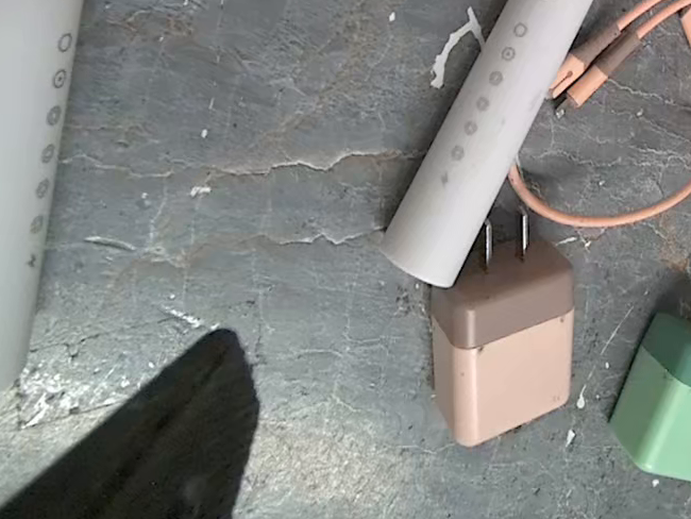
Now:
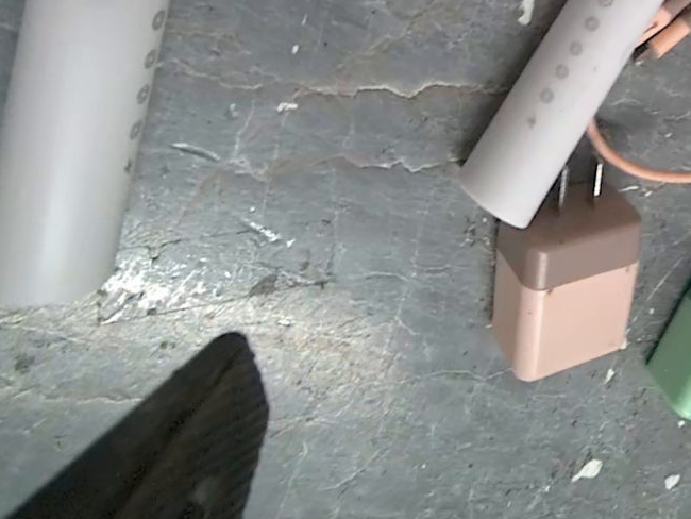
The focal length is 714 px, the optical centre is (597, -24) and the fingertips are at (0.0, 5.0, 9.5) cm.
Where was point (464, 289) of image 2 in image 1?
[403, 359]
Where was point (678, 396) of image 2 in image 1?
[638, 450]
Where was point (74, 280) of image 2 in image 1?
out of view
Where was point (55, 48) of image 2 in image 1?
out of view
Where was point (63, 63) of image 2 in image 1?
out of view
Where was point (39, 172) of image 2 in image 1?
out of view
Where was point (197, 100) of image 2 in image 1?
[107, 192]
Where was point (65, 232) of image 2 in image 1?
out of view
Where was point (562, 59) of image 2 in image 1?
[470, 115]
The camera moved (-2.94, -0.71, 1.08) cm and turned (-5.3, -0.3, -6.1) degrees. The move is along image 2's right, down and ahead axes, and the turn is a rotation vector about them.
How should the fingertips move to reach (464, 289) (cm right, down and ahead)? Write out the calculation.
Match in image 1: (403, 359)
Lens distortion: small
Corrected for the turn = (403, 359) rotated by (5.3, 0.3, 6.1) degrees = (381, 256)
Parallax in x = 381 - 464 = -83 px
Pixels from centre = 381 - 597 = -216 px
Depth = (focal length * move right - pixels from centre * move ahead) / parallax = (714 * (-2.94) - (-216) * 1.08) / (-83) = (-2099.16 - (-233.28)) / (-83) = -1865.88 / (-83) = 22.5 cm
Right of the camera ~ -4.2 cm
Down from the camera ~ 9.3 cm
Offset = (right, down, depth) - fingertips = (-4.2, 9.3, 22.5) - (0.0, 5.0, 9.5) = (-4.2, 4.3, 13.0) cm
If I closed now, would that point be between the fingertips? no
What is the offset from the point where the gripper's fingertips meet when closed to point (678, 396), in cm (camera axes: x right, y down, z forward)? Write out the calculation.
Match in image 1: (638, 450)
Lens distortion: small
Corrected for the turn = (638, 450) rotated by (5.3, 0.3, 6.1) degrees = (595, 362)
Parallax in x = 595 - 678 = -83 px
Pixels from centre = 595 - 597 = -2 px
Depth = (focal length * move right - pixels from centre * move ahead) / parallax = (714 * (-2.94) - (-2) * 1.08) / (-83) = (-2099.16 - (-2.16)) / (-83) = -2097 / (-83) = 25.3 cm
Right of the camera ~ 2.9 cm
Down from the camera ~ 14.0 cm
Offset = (right, down, depth) - fingertips = (2.9, 14.0, 25.3) - (0.0, 5.0, 9.5) = (2.9, 9.0, 15.8) cm
If I closed now, would that point be between the fingertips? no
